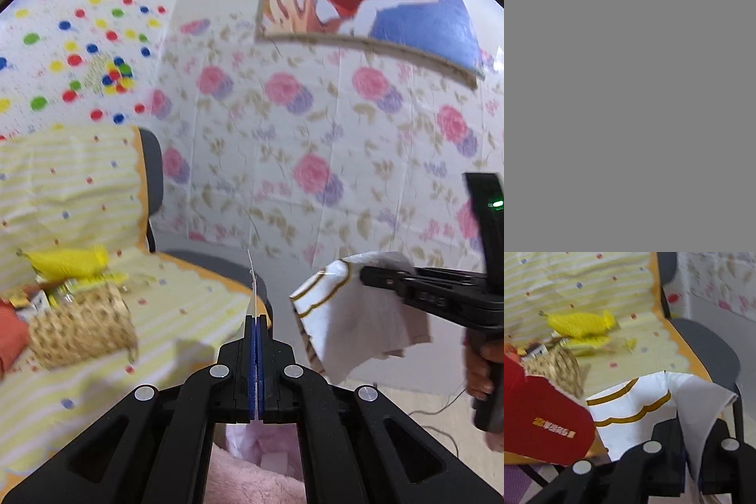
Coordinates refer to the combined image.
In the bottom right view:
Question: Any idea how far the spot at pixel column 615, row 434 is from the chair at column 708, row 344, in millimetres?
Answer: About 334 millimetres apart.

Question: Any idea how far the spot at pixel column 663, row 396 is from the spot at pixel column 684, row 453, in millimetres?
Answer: About 59 millimetres apart.

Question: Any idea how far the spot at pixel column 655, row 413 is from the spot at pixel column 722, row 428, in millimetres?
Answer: About 58 millimetres apart.

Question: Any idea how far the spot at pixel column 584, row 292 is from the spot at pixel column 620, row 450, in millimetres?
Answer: About 519 millimetres apart.

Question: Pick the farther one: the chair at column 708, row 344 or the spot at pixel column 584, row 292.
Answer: It's the spot at pixel column 584, row 292.

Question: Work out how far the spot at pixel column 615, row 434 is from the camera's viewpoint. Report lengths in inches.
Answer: It's roughly 6.5 inches from the lens.

